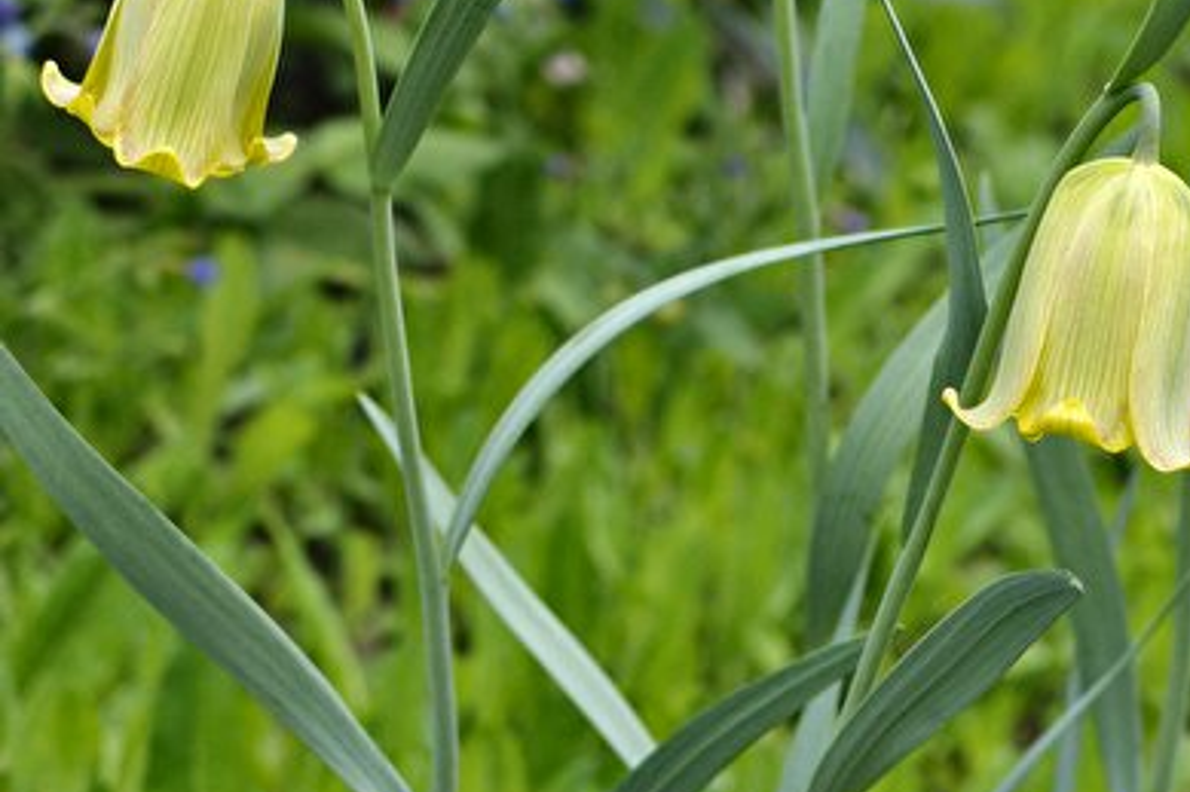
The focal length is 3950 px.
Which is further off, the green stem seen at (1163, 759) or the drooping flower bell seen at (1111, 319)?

The green stem.

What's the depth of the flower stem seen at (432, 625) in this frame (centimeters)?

48 cm.

